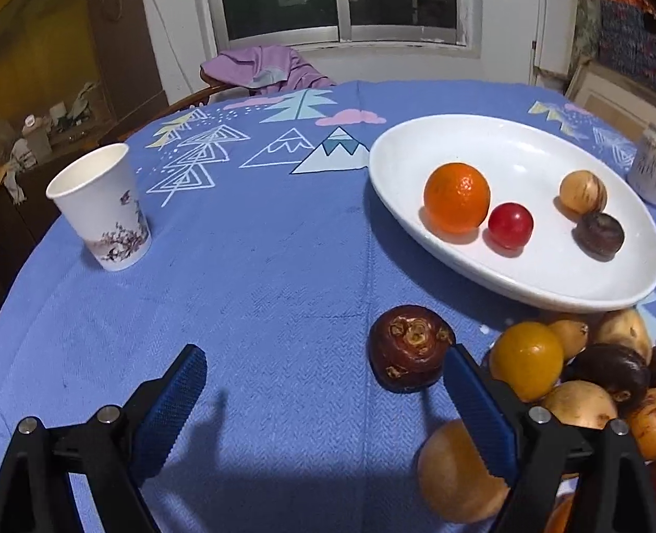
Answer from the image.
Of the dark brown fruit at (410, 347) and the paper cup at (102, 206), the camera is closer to the dark brown fruit.
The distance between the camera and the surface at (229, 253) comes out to 22.2 centimeters.
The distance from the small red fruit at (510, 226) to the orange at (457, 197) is 4.0 centimeters.
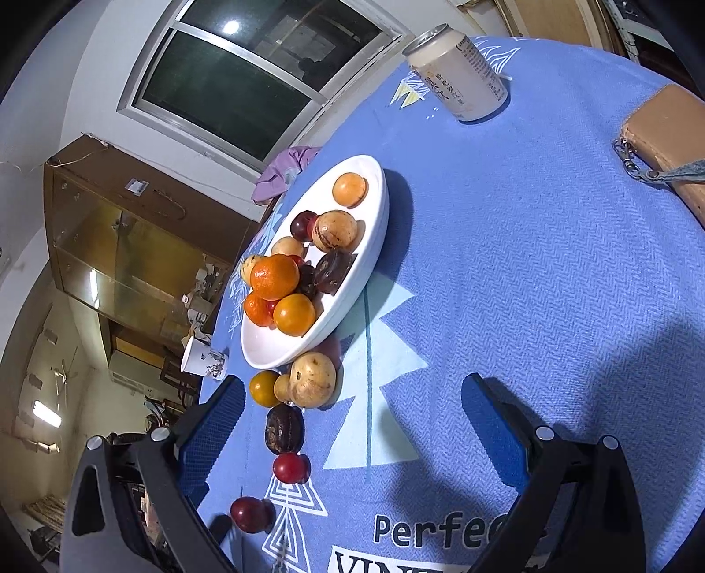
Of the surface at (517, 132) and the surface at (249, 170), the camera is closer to the surface at (517, 132).
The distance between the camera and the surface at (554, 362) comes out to 9.2 centimeters.
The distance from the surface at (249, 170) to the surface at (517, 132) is 156.6 centimeters.
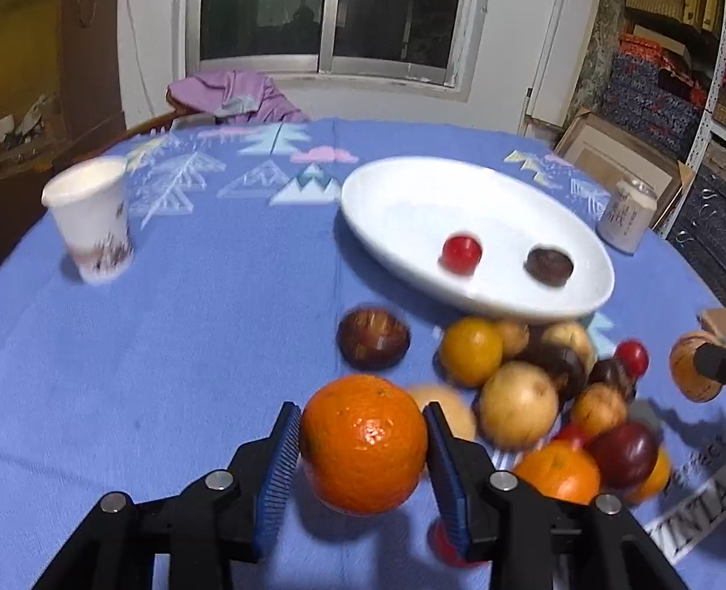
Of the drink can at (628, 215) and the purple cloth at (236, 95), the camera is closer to the drink can.
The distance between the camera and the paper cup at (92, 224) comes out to 20.8 centimeters.
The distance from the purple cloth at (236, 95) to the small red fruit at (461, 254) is 99.4 centimeters.
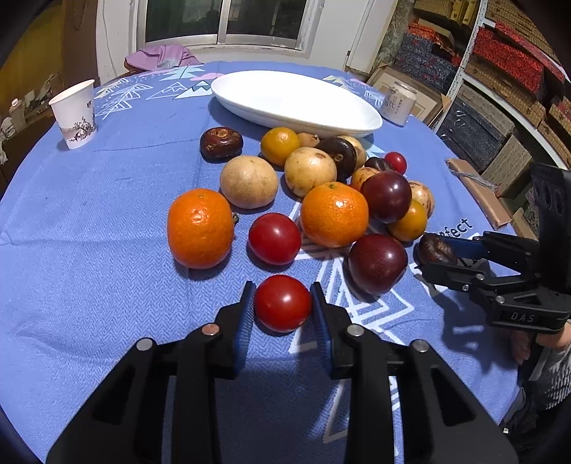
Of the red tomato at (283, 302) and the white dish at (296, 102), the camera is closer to the red tomato.
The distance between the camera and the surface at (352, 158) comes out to 18.1 centimeters.
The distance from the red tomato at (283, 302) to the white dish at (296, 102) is 32.7 centimeters.
